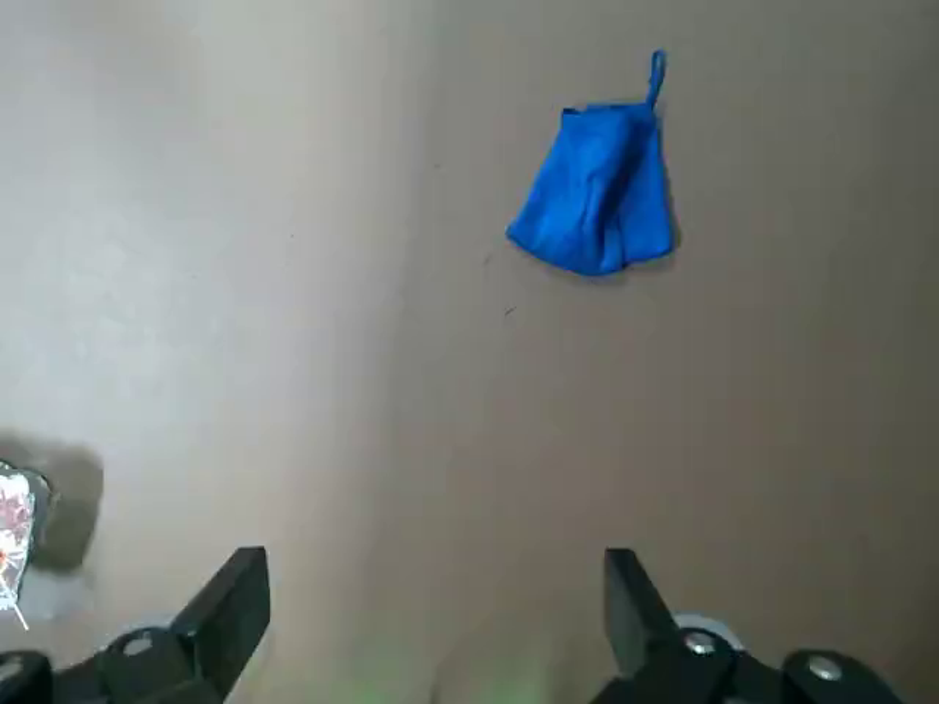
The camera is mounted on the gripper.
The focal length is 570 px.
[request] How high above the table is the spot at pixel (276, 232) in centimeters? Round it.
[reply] Around 0 cm
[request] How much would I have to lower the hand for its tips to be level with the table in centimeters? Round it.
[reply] Around 42 cm
